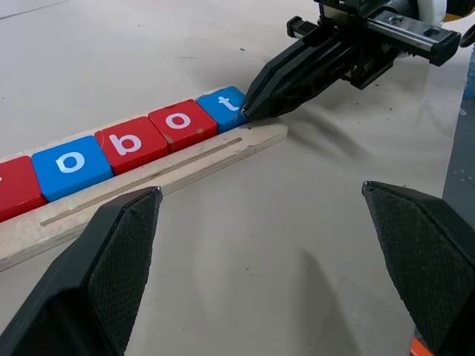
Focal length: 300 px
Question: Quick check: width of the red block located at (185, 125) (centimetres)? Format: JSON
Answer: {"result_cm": 2.9}

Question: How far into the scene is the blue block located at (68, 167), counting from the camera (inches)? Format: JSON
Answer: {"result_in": 5.4}

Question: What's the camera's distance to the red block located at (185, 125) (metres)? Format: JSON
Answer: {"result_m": 0.161}

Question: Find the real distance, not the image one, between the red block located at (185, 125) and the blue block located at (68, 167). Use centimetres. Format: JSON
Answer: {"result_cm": 6.1}

